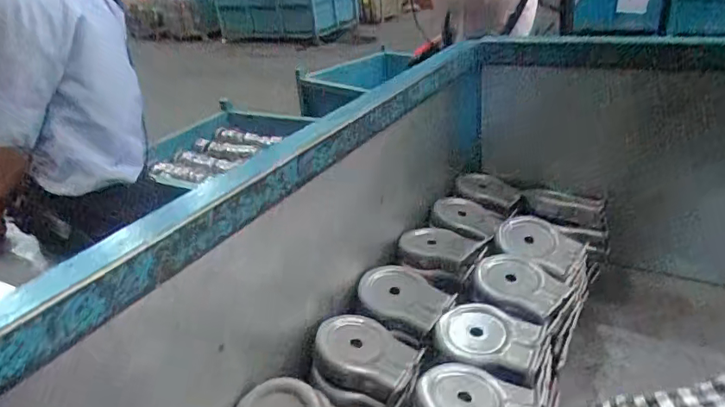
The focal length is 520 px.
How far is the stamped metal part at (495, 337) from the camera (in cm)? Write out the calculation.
Endpoints: (435, 325), (539, 350)
Physical size ≈ 12.9 cm
Apparent size = √((539 - 435)² + (350 - 325)²) = 107 px
Depth = focal length · physical size / apparent size = 520 · 12.9 / 107 = 62.7 cm
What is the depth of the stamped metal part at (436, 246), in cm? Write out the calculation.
Endpoints: (399, 238), (479, 246)
Physical size ≈ 12.4 cm
Apparent size = √((479 - 399)² + (246 - 238)²) = 80 px
Depth = focal length · physical size / apparent size = 520 · 12.4 / 80 = 80.6 cm
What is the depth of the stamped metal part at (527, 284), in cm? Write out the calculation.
Endpoints: (474, 268), (561, 304)
Physical size ≈ 12.9 cm
Apparent size = √((561 - 474)² + (304 - 268)²) = 94 px
Depth = focal length · physical size / apparent size = 520 · 12.9 / 94 = 71.4 cm
